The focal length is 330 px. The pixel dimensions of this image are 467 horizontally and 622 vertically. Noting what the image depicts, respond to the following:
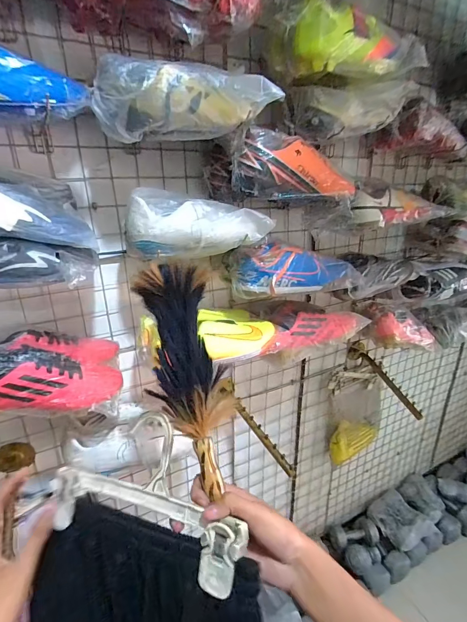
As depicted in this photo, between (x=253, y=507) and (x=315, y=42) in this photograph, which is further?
(x=315, y=42)

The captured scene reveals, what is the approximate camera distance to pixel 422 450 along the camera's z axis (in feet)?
5.319

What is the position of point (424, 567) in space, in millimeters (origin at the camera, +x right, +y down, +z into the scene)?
(804, 1082, 1394)

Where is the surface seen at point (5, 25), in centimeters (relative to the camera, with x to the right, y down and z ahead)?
(-34.2, -42.8, 49.6)

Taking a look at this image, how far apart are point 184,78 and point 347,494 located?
1.570 metres

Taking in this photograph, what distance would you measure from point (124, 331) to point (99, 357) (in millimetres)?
107

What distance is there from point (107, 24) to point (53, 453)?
2.693 feet

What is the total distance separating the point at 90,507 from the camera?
0.383 meters

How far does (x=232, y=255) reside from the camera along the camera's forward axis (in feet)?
2.193

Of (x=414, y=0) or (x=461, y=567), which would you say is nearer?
(x=414, y=0)

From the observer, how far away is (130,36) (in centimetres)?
56.4

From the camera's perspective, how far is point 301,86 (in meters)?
0.595

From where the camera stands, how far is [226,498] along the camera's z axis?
31.8 cm

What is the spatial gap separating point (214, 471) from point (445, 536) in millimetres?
1685

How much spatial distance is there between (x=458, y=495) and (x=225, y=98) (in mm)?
1960

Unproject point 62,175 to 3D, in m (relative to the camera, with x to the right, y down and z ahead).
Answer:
(-0.306, -0.243, 0.592)

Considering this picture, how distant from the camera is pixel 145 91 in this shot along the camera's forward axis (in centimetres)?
45.8

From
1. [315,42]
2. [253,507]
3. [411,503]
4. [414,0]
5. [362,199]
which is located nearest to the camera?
[253,507]

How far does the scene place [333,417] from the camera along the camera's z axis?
116.0cm

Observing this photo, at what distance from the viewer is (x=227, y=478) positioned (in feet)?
3.390

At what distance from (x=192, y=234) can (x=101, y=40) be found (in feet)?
1.190

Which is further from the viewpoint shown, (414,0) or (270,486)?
(270,486)

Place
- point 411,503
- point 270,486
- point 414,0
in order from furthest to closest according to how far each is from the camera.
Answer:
point 411,503 → point 270,486 → point 414,0
